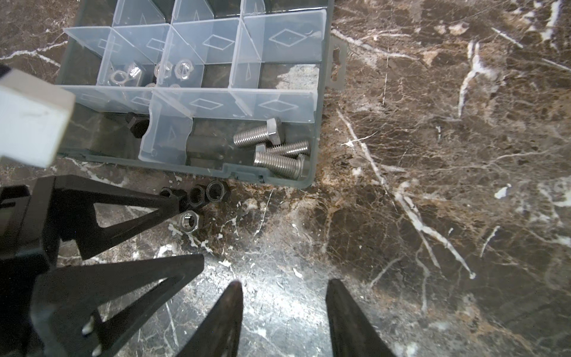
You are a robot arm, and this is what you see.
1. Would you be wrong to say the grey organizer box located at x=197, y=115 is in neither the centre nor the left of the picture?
yes
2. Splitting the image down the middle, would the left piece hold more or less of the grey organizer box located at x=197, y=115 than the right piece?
more
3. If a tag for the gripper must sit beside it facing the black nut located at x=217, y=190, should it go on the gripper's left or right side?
left
